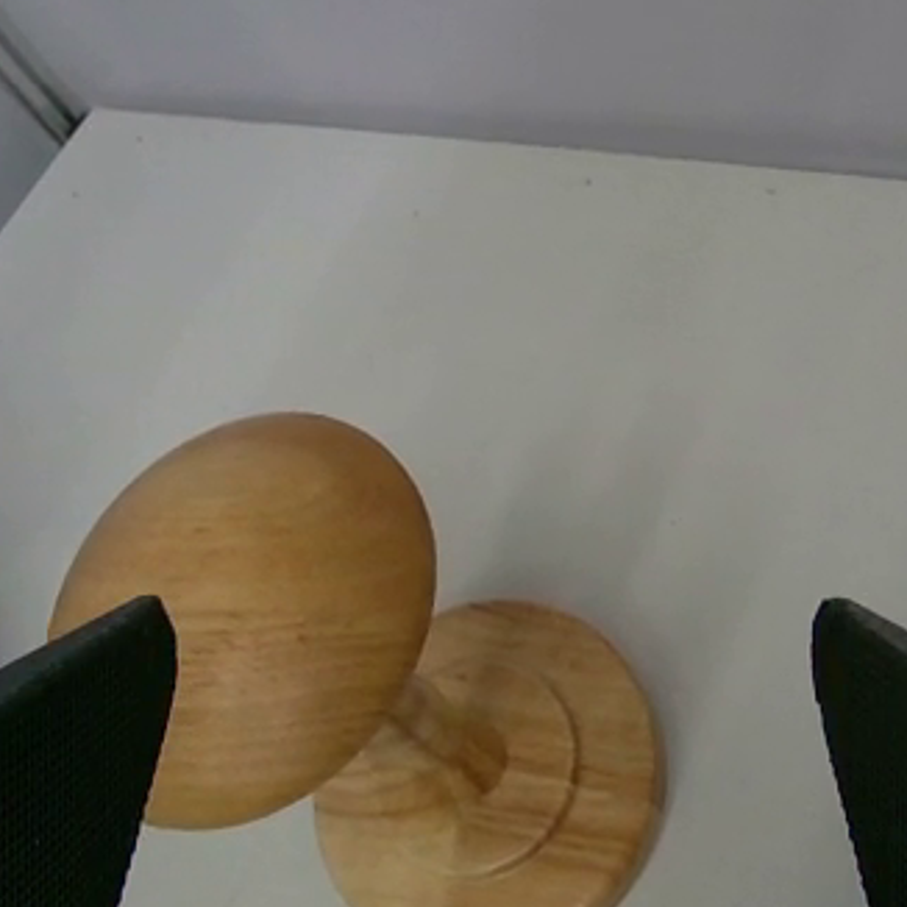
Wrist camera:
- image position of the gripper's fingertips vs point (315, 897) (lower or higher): higher
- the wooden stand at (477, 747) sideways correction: 1.0 centimeters left
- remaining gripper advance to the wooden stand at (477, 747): 11.4 centimeters
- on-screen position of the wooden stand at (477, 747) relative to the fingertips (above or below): below
